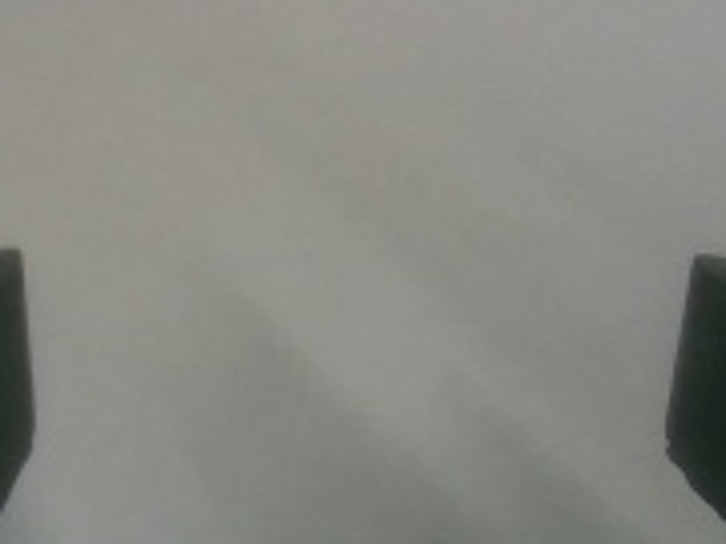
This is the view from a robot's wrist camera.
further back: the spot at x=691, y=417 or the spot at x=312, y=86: spot at x=312, y=86
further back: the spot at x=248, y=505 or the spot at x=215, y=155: spot at x=215, y=155
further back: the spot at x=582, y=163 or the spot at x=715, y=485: spot at x=582, y=163
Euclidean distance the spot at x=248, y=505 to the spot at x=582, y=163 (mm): 86
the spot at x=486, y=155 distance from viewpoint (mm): 166
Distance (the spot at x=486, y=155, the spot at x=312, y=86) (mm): 38
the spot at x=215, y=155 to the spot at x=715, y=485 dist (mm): 108
